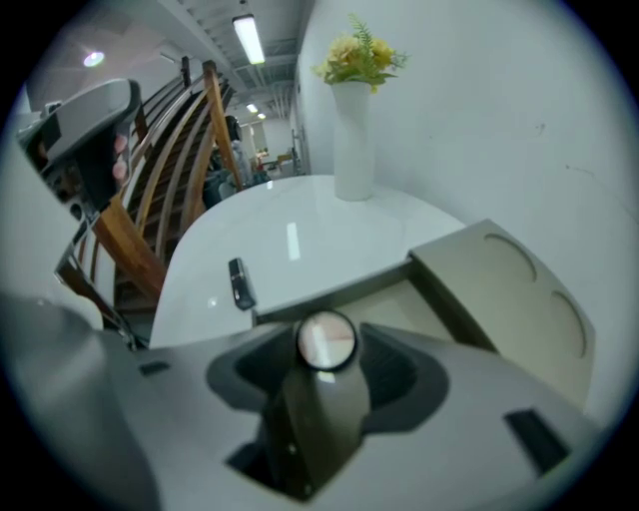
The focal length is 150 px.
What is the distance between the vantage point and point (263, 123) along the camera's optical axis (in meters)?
3.581

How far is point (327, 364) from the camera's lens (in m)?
0.099

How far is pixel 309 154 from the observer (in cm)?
212.3

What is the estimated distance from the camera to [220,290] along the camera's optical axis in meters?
0.174

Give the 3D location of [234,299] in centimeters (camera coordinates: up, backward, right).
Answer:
(-5.4, -15.1, -9.8)

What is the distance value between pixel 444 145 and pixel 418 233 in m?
0.227

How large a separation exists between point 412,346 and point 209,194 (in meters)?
2.120

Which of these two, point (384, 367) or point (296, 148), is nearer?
point (384, 367)

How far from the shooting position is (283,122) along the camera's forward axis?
3.689m

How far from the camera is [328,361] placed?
0.101 meters

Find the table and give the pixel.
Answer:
(301, 235)

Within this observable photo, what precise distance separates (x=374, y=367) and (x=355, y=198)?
1.018 ft

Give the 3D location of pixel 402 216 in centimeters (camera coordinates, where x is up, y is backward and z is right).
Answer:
(6.8, -26.0, 15.3)

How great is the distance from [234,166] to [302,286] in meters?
2.830

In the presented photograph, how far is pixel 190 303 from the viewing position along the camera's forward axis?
0.526 ft

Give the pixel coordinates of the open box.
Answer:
[499, 280]

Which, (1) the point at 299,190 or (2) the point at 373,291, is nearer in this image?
(2) the point at 373,291

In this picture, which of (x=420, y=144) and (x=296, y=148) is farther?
(x=296, y=148)

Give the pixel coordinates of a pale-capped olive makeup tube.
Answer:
(311, 408)

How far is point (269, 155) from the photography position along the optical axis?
413.7 cm
